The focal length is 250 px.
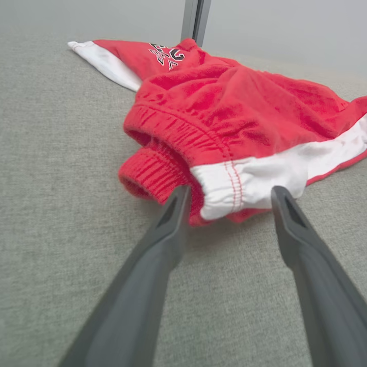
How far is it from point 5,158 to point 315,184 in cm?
22.2

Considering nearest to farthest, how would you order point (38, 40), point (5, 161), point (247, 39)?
point (5, 161) → point (38, 40) → point (247, 39)

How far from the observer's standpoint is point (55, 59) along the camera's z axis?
0.27m

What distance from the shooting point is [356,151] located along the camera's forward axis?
221 mm

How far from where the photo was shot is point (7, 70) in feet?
0.80

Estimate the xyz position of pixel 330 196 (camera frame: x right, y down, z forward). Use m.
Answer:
(0.124, 0.011, 0.193)

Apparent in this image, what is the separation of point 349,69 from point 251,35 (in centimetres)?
40.0

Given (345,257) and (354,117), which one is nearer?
(345,257)

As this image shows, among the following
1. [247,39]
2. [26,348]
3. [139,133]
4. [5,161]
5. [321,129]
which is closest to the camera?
[26,348]

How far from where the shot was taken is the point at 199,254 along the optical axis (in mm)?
151

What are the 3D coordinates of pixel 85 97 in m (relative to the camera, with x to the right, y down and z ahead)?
(-0.081, -0.073, 0.229)

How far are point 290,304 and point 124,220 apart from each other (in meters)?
0.11

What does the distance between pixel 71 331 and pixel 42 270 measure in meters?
0.03

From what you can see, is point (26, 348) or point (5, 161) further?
point (5, 161)

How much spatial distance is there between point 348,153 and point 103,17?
0.65 meters

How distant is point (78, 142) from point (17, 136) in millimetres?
38

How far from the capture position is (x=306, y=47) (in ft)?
2.35

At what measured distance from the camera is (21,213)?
0.501 feet

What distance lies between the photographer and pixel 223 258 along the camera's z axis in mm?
150

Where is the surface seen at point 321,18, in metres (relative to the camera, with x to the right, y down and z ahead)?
(0.403, -0.497, 0.655)

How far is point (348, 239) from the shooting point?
16.9 centimetres

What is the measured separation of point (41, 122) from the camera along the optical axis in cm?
20.0

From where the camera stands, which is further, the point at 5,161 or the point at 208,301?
the point at 5,161
